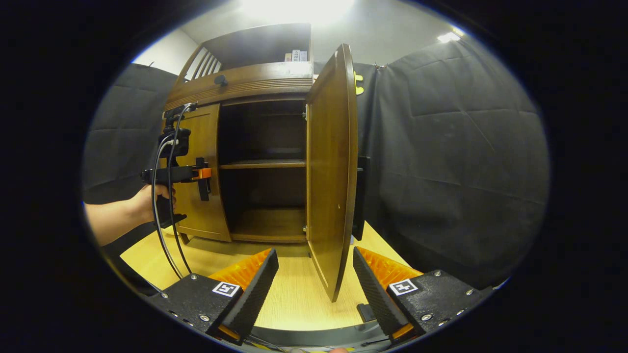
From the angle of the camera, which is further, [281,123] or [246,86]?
[281,123]

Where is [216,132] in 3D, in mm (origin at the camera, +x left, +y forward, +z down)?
(283, 367, -157)

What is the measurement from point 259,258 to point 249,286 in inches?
1.80

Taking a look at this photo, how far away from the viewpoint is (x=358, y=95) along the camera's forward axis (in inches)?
38.98

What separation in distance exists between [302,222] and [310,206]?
204 mm

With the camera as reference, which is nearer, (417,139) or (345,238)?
(345,238)

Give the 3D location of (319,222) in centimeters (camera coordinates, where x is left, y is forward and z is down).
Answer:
(-1.0, 31.2, 9.9)

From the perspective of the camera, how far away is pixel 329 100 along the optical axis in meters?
0.204

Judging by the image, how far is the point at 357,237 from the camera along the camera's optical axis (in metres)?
0.234

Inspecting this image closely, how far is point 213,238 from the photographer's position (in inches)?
17.47

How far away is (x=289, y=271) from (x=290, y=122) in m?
0.676

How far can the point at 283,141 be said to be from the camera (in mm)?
683

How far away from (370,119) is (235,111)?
90.3 cm

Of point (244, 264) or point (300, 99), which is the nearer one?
point (244, 264)

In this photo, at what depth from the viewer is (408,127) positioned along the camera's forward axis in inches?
29.12

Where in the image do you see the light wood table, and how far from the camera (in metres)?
(294, 294), 0.313 metres

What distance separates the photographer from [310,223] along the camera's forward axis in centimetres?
43.2

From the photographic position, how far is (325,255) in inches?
10.59
